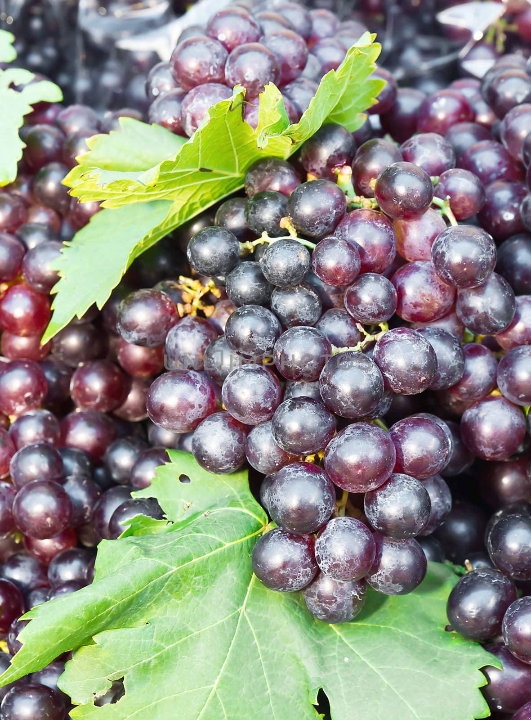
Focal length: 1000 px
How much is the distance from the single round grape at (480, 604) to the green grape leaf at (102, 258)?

6.0 inches

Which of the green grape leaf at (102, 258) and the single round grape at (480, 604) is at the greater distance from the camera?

the green grape leaf

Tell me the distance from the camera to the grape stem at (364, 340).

10.8 inches

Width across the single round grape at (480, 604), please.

0.8 inches

